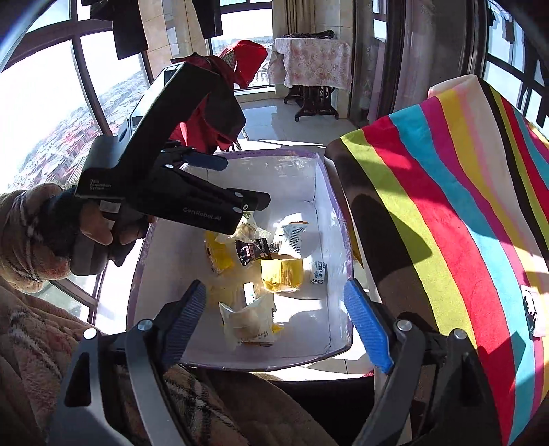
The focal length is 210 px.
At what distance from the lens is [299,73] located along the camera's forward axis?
4.186 feet

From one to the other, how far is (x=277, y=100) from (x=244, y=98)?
0.396 m

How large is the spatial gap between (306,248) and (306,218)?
0.067 metres

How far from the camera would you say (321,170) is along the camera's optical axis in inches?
12.86

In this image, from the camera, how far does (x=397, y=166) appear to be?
257 millimetres

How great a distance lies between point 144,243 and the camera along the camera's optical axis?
24.7 cm

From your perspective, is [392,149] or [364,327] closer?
[364,327]

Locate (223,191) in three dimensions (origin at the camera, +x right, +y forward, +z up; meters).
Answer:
(-0.040, 0.161, 0.028)

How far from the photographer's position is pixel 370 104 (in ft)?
4.819

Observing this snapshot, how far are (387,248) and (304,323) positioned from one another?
0.167 meters

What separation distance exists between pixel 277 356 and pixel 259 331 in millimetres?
45

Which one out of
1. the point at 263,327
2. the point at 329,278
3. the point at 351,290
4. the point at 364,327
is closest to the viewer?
the point at 364,327

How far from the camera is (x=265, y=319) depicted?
27.4cm

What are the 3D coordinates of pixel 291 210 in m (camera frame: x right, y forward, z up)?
(0.032, 0.416, 0.035)

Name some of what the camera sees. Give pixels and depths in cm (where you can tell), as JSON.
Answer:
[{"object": "white printed packet", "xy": [291, 236], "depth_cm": 34.3}, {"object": "small white-and-blue sachet", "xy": [318, 272], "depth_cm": 31.2}, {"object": "clear pastry packet", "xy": [248, 324]}]

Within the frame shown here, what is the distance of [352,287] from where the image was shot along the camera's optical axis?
0.104 metres

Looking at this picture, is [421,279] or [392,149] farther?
[392,149]

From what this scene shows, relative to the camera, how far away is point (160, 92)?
93 mm
